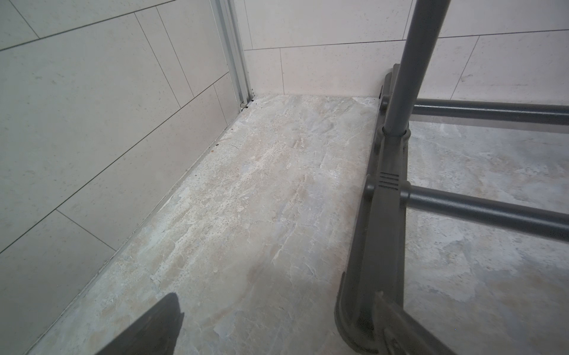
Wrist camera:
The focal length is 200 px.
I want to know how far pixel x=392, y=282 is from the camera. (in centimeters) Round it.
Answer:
12 centimeters from the camera.
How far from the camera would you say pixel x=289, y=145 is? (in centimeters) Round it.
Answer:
About 29 centimeters from the camera.
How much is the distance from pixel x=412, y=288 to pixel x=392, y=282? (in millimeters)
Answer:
The distance is about 45 millimeters.
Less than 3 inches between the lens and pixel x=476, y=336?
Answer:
No
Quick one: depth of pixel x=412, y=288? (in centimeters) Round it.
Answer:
It's about 15 centimeters away.
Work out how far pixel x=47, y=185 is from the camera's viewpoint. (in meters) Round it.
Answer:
Approximately 0.20 meters.
